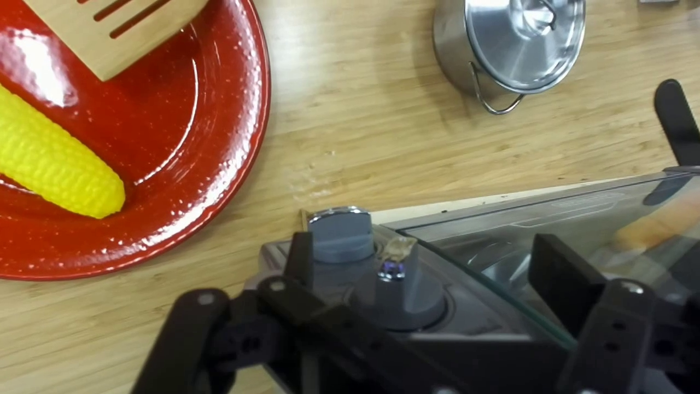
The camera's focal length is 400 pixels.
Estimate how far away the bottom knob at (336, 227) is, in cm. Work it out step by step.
Actual size ≈ 2.7 cm
Edge pixels: (335, 207), (340, 262)
Size in pixels = √((340 − 335)² + (262 − 207)²) = 55 px
Distance = focal length × actual size / size in pixels = 400 × 2.7 / 55 = 19.6 cm
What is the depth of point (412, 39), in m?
0.334
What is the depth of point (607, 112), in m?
0.423
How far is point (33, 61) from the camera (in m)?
0.243
